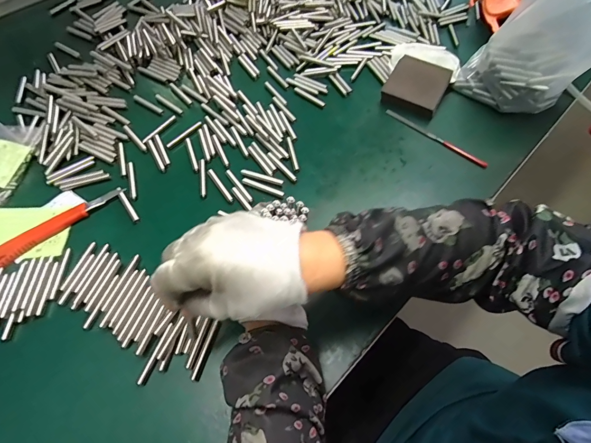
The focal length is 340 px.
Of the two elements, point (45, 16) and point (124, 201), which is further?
point (45, 16)

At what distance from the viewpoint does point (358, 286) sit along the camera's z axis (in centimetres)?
24.4

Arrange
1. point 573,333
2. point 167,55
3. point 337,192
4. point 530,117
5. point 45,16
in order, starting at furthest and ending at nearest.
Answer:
point 45,16 > point 167,55 > point 530,117 > point 337,192 > point 573,333

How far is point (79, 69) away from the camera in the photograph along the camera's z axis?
0.568 metres

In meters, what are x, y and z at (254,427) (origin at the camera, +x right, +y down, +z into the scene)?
(-0.030, 0.155, 0.259)

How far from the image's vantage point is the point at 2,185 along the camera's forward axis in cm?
45.3

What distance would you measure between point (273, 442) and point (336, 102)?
43.7 cm

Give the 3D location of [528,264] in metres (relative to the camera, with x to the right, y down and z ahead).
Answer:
(0.173, 0.032, 0.236)

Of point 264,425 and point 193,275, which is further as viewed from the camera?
point 264,425

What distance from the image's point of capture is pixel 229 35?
0.596 m

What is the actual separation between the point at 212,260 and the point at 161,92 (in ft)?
1.356

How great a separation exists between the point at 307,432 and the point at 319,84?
458 millimetres

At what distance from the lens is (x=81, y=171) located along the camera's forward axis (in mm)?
466

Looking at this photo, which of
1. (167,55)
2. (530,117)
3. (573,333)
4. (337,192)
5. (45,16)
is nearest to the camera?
(573,333)

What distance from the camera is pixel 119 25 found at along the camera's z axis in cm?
62.8

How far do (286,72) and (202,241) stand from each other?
0.404 m

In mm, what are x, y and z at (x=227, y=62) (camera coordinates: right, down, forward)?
(-108, -259, 562)

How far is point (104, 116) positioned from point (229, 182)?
0.227m

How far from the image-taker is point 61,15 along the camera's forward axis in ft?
2.160

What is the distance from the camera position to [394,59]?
518 millimetres

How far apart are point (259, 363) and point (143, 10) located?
0.685 meters

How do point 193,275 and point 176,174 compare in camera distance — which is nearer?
point 193,275

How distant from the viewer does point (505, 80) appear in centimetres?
43.4
